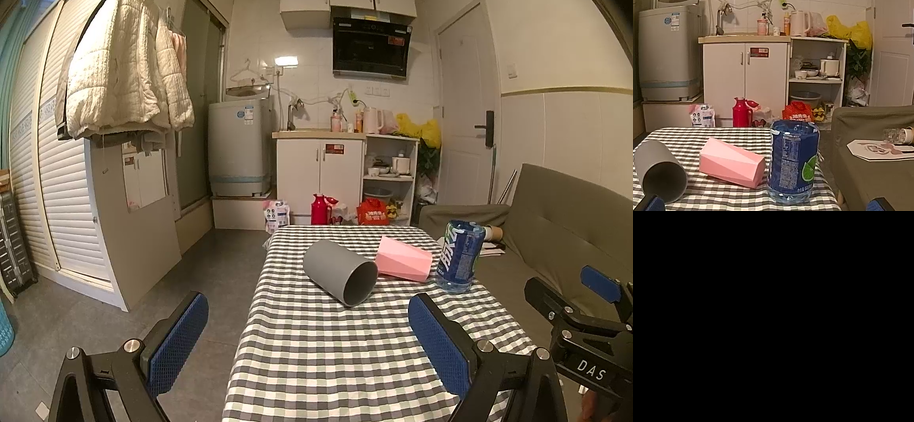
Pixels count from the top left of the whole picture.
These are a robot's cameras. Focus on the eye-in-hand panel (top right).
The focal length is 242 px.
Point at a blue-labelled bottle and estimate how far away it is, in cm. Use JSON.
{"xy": [793, 162], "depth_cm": 31.3}
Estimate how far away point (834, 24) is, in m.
2.04
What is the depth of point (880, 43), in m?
1.87
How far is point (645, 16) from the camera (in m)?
1.67
